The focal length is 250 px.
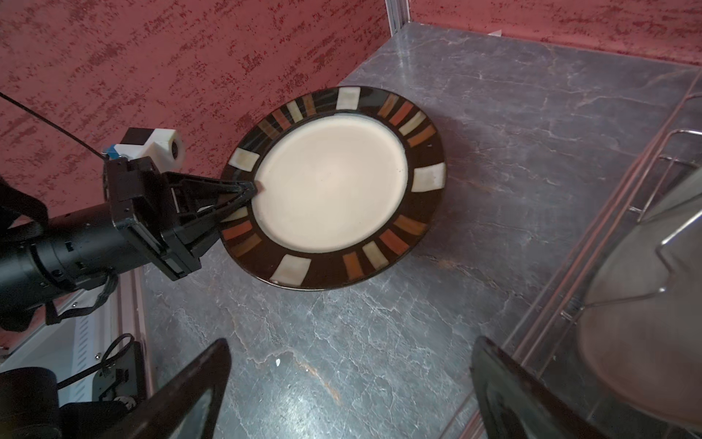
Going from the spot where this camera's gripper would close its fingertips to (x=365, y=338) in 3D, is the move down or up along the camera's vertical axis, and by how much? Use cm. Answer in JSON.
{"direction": "down", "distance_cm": 7.1}

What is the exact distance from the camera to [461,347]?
0.738 ft

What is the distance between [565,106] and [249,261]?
0.407 meters

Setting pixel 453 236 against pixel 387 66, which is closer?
pixel 453 236

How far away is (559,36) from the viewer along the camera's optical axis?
38.1 centimetres

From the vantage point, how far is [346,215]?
228mm

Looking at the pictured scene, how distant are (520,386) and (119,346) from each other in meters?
0.508

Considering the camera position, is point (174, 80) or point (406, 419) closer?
point (406, 419)

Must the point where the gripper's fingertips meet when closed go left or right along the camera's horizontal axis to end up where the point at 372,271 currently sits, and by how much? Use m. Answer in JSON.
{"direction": "right", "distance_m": 0.020}

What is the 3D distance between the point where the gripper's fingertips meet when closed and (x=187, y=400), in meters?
0.051

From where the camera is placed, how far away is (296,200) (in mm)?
251

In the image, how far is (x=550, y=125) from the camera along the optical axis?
0.996 feet

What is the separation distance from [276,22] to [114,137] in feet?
1.072

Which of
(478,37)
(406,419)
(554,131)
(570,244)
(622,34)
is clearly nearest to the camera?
(406,419)

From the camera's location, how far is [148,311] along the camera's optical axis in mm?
383

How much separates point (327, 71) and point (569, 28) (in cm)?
42.1

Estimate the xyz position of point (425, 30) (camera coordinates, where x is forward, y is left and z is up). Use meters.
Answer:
(0.505, -0.161, 0.351)

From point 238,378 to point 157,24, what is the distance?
466mm

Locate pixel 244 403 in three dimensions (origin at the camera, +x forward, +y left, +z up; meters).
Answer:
(0.266, 0.110, -0.192)

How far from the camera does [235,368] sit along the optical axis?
28.8 cm

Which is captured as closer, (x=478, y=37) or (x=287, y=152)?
(x=287, y=152)

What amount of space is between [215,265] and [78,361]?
25.1 centimetres

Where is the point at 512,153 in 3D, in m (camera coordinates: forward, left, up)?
(0.302, -0.203, 0.069)

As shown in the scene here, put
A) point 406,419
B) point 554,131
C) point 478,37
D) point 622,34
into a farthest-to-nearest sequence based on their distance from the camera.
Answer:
point 478,37, point 622,34, point 554,131, point 406,419

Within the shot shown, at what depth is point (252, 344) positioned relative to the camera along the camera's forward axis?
29.6cm

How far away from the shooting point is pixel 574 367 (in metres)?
0.194

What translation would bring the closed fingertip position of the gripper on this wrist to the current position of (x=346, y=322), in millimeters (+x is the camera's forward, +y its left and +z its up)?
(176, -1, -61)
